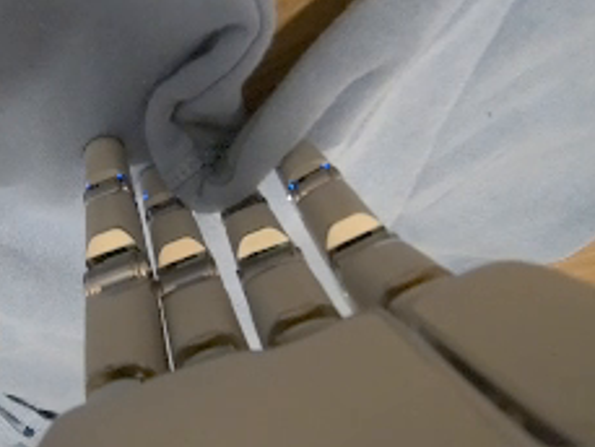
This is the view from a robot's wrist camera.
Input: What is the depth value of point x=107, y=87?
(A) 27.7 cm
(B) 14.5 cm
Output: (B)
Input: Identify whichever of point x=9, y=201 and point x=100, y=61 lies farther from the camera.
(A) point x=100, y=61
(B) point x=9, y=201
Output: (B)
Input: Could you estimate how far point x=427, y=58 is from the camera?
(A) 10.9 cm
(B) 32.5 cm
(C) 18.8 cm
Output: (C)
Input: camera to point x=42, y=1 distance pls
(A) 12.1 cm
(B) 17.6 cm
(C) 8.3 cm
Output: (A)
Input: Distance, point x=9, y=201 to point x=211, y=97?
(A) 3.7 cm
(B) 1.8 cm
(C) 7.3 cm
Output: (C)
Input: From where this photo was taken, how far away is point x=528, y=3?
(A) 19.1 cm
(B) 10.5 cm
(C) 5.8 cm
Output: (A)
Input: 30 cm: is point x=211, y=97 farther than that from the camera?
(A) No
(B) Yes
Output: (A)
